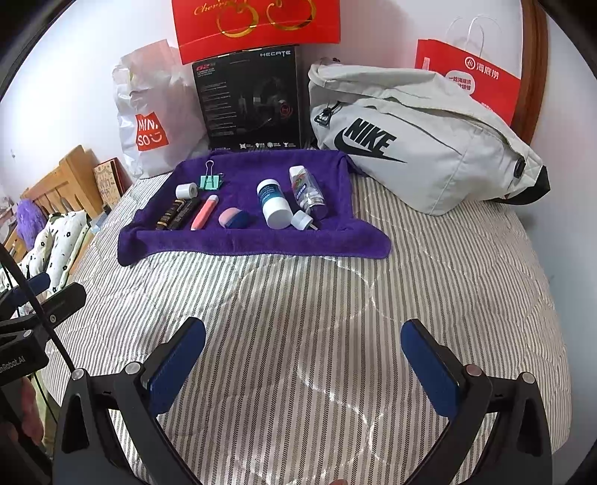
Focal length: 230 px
**Question:** Between the purple towel at x=254, y=242 and the spot at x=177, y=401, how far is it (cm)?
**Answer:** 20.4 centimeters.

**Question:** what's the real distance the spot at x=190, y=217 to the pink stick at x=204, y=212
Use cm.
**Answer:** 3.4 centimeters.

**Question:** From this vantage point, how far off is the purple towel at x=254, y=242 (cm)?
**Answer:** 27.1 centimeters.

**Question:** Would you say the pink stick at x=204, y=212 lies more than 10 centimeters from where the camera is? Yes or no?
**Answer:** Yes.

**Question:** What's farther from the viewpoint: the spot at x=190, y=217 or the spot at x=177, y=401?
**Answer:** The spot at x=190, y=217.

**Question:** Camera-to-spot at x=463, y=159 range (cm)?
**Answer:** 22.4 centimeters.

**Question:** Distance of the spot at x=216, y=104 from the lens (cm)?
**Answer:** 37.4 centimeters.

